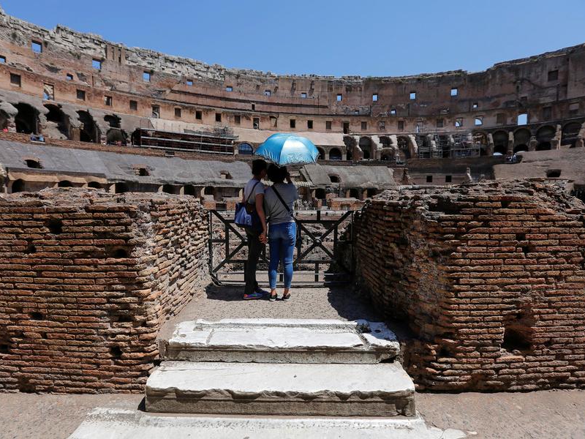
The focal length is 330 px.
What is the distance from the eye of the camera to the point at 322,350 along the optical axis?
3785 millimetres

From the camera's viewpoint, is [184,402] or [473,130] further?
[473,130]

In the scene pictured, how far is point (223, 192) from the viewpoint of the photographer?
90.1 feet

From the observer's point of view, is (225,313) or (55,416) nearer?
(55,416)

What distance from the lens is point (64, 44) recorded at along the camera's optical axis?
35130mm

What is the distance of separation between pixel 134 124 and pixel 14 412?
34.8 meters

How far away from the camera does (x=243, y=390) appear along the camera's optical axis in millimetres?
3279

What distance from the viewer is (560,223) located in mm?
3948

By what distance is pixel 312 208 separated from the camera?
951 inches

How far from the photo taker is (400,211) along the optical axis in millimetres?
4577

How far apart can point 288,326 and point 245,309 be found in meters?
1.00

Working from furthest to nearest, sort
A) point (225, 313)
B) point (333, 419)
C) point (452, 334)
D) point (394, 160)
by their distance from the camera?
point (394, 160) → point (225, 313) → point (452, 334) → point (333, 419)

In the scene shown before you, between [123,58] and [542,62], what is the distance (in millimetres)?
51015

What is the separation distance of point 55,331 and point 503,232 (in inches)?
215

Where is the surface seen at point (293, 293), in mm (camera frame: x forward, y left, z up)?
(6013, -13, -1345)

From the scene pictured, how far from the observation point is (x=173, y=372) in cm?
356

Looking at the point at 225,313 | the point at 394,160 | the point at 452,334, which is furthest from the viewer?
the point at 394,160

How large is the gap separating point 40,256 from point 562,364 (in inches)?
252

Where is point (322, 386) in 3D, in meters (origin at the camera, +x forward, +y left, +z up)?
(3.35, -0.30, -1.70)

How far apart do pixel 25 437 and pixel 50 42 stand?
144 feet

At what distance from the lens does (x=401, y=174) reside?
3425 cm

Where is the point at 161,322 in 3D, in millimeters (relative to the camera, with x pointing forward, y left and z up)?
(4241, 1715, -1346)

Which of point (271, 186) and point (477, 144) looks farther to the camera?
point (477, 144)
